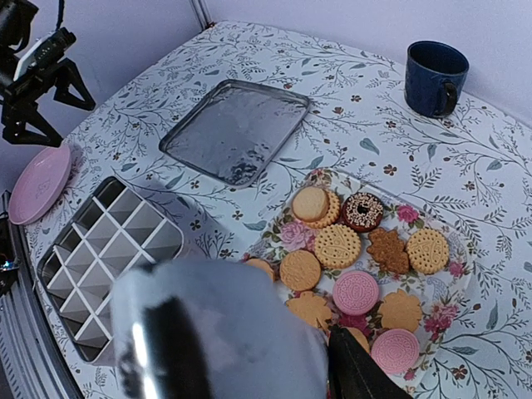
Say right or left: where are the gripper jaws relative to the shallow metal tray @ x=231, y=135 in the photo?
Right
Pretend the robot grabs the flowery tray @ x=440, y=290 and brings it to the shallow metal tray @ x=231, y=135. Does the gripper carry it left or right in the frame?
Left
keeping the gripper still, which horizontal direction in the frame should the mug go to line up with it?
Left
To bring the mug over to the flowery tray @ x=440, y=290, does the robot need to move it down or up in the image?
Down
In this wrist-camera image, is the flowery tray @ x=440, y=290 farther from the camera than the shallow metal tray @ x=231, y=135 or closer to it?
Closer
